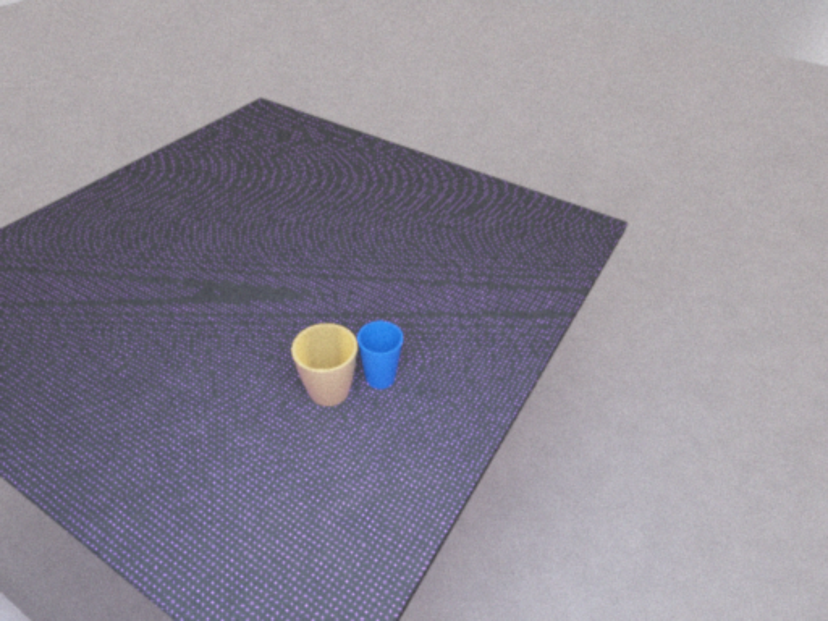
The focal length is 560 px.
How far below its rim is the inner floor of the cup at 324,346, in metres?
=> About 0.103 m
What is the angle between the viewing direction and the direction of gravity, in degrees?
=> About 45°
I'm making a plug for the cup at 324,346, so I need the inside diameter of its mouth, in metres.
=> About 0.092 m
